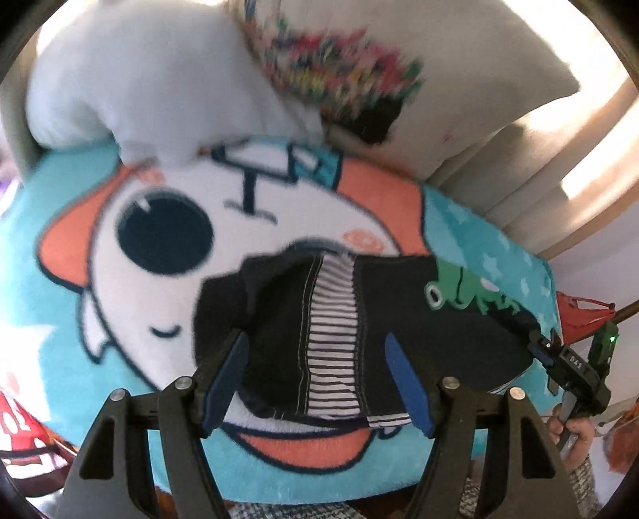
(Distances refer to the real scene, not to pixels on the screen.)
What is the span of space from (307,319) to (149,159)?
0.245 meters

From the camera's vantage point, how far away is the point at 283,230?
23.3 cm

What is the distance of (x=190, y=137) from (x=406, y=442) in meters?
0.381

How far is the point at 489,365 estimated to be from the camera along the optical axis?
231 millimetres

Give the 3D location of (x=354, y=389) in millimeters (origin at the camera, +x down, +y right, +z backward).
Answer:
(89, 27, -162)

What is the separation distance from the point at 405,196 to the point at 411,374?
286 mm

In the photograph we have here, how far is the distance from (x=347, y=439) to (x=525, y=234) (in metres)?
0.598

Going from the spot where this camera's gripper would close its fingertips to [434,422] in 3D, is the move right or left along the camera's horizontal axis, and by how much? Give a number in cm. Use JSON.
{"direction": "right", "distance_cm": 3.7}

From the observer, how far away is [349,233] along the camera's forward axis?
256 millimetres

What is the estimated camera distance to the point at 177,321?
166 millimetres

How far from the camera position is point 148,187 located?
201 mm

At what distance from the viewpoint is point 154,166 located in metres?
0.212

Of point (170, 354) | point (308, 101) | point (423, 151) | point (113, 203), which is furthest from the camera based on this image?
point (423, 151)

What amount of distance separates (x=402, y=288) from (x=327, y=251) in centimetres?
8.2

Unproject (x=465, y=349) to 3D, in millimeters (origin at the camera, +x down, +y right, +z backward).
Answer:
(93, 169, -230)

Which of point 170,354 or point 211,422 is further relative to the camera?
point 170,354

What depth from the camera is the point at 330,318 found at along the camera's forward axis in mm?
180

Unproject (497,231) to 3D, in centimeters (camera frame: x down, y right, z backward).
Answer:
(-7.5, 36.8, -39.8)

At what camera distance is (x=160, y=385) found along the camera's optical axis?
0.464ft

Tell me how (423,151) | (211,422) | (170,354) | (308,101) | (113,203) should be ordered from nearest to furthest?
(211,422)
(170,354)
(113,203)
(308,101)
(423,151)

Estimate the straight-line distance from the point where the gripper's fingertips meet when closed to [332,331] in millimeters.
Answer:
49

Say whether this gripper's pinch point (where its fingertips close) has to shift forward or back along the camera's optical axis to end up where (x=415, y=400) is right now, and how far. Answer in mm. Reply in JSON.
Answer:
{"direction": "back", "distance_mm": 57}

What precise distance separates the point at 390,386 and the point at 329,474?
9.4cm

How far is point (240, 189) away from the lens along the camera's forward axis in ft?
0.772

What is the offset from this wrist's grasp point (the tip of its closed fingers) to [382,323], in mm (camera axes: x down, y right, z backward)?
(12, 55, -68)

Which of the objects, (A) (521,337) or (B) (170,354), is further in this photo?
(A) (521,337)
